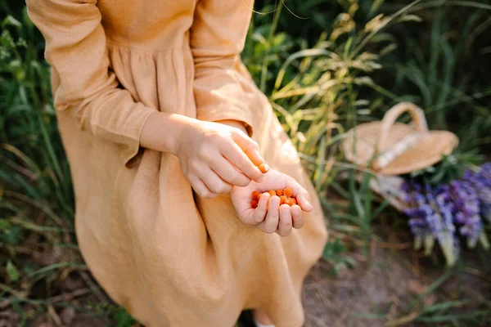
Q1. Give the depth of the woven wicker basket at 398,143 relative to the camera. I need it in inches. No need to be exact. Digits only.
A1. 82

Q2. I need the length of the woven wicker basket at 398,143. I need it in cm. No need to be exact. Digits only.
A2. 36

